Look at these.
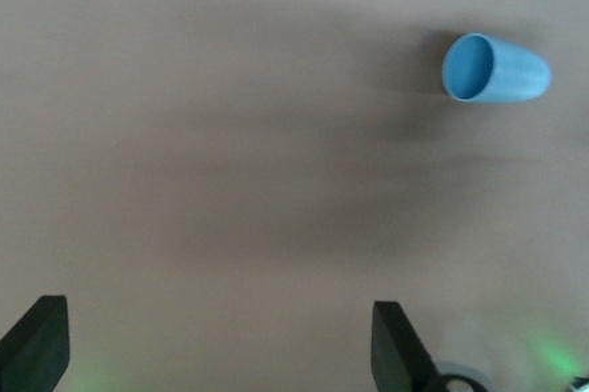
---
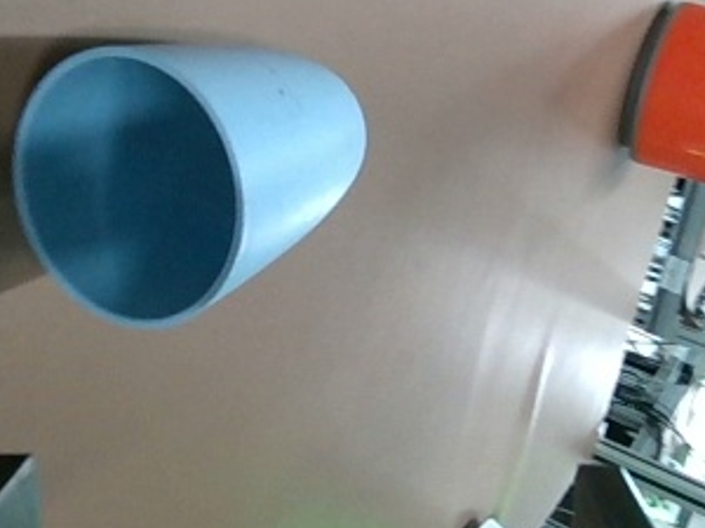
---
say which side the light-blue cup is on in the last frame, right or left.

Left

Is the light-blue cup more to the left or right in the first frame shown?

Right

